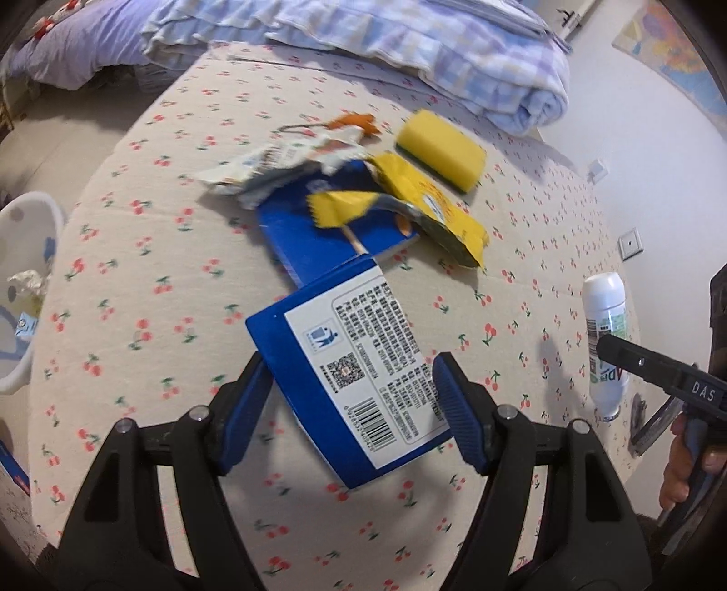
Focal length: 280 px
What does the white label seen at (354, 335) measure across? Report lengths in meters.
0.039 m

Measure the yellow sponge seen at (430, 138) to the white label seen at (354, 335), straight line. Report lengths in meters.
0.204 m

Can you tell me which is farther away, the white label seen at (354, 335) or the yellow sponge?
the yellow sponge

